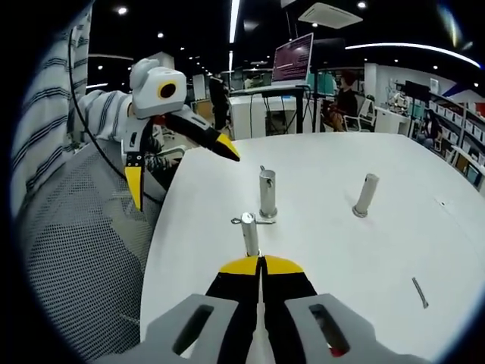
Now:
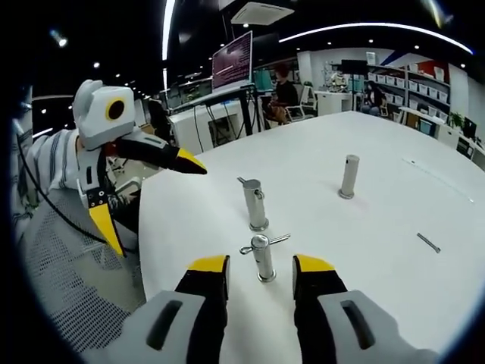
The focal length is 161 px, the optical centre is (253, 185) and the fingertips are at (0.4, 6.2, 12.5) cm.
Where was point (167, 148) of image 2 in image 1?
[210, 130]
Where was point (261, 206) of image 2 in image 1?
[272, 195]
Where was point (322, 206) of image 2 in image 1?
[332, 216]
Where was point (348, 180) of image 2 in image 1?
[364, 199]
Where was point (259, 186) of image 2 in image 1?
[273, 176]
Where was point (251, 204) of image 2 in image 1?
[264, 191]
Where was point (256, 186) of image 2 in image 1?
[271, 176]
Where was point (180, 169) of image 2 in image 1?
[217, 151]
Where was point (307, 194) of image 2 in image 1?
[322, 200]
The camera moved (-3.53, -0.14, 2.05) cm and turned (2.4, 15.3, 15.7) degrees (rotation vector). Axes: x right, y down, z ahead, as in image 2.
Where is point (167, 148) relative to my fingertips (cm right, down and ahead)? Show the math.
In image 1: (210, 130)
Lens distortion: too large to triangulate
Depth by eye ≈ 18.8 cm
Right of the camera ≈ -11.3 cm
Down from the camera ≈ -5.0 cm
From the fingertips = (right, down, depth) - fingertips = (-11.3, -5.0, 18.8) - (0.4, 6.2, 12.5) = (-11.7, -11.2, 6.3) cm
Between the fingers? no
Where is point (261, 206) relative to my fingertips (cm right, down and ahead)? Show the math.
In image 1: (272, 195)
Lens distortion: small
With the camera's turn undone = (272, 195) rotated by (-2.4, -15.3, -15.7) degrees = (232, 202)
Shift in x = 232 - 261 = -29 px
Pixels from centre = 232 - 253 = -21 px
Depth = (focal length * move right - pixels from centre * move ahead) / shift = (161 * (-3.53) - (-21) * 2.05) / (-29) = (-568.33 - (-43.05)) / (-29) = -525.28 / (-29) = 18.1 cm
Right of the camera = (x - centre x) * depth / focal length = (261 - 253) * 18.1 / 161 = 0.9 cm
Down from the camera = (y - centre y) * depth / focal length = (206 - 185) * 18.1 / 161 = 2.4 cm
From the fingertips = (right, down, depth) - fingertips = (0.9, 2.4, 18.1) - (0.4, 6.2, 12.5) = (0.5, -3.8, 5.6) cm
Between the fingers? no
